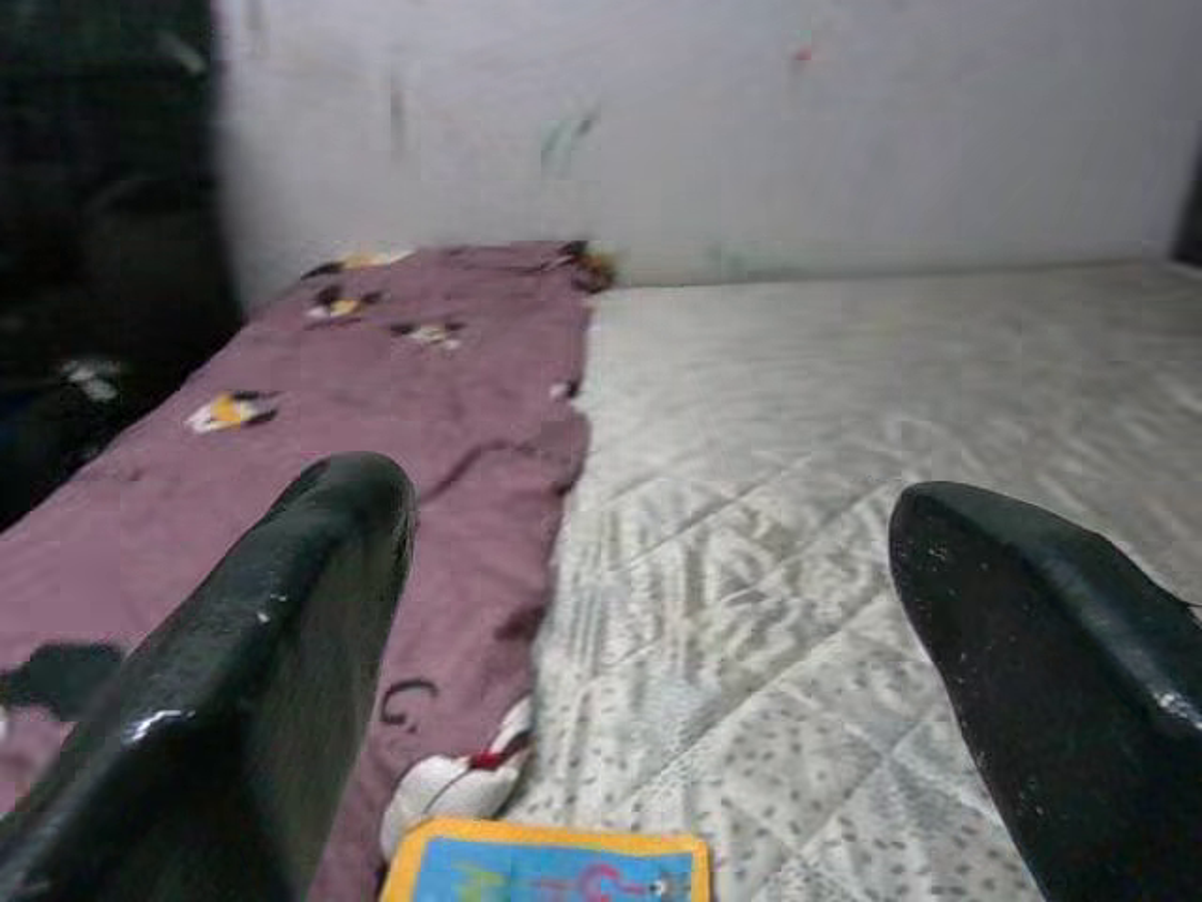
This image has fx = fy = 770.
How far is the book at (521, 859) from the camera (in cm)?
45.4
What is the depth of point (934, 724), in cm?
52.6
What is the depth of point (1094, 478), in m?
0.786
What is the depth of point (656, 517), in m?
0.774
